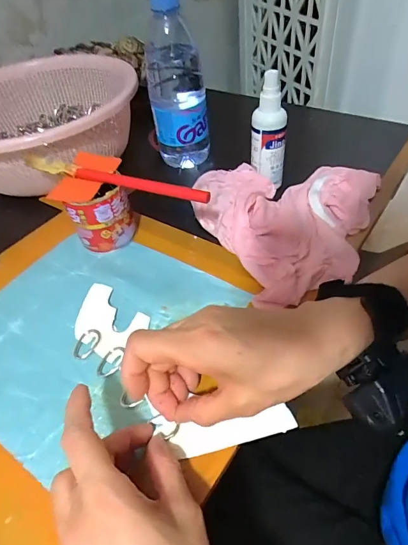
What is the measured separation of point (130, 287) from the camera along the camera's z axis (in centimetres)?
37.4

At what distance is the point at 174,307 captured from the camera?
35.1 cm

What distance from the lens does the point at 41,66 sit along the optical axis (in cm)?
59.8

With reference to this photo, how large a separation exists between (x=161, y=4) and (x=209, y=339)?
0.385m

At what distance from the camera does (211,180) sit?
450 millimetres

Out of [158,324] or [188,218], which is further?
[188,218]

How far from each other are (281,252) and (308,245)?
0.031 meters

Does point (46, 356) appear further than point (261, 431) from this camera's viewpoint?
Yes

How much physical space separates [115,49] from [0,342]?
21.50 inches

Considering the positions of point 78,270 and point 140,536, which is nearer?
point 140,536

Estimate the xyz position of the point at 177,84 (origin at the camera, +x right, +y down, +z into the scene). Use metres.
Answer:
(-0.033, -0.235, 0.466)

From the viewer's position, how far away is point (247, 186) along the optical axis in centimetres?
41.3

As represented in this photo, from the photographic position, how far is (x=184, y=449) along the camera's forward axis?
261 mm

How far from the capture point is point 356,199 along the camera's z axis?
1.394 ft

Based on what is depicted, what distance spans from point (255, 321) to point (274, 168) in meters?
0.262

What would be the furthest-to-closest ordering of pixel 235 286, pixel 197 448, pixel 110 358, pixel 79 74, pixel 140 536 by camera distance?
pixel 79 74, pixel 235 286, pixel 110 358, pixel 197 448, pixel 140 536

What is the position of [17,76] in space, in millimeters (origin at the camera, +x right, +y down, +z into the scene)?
(-298, -313, 596)

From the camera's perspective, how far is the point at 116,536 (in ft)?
0.573

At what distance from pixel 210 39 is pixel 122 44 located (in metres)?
0.457

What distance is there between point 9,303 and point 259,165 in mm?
311

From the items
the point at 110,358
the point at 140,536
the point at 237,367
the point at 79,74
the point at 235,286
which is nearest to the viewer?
the point at 140,536

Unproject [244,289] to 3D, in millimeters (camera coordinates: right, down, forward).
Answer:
(39, 17, 363)

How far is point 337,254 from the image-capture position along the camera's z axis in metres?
0.369
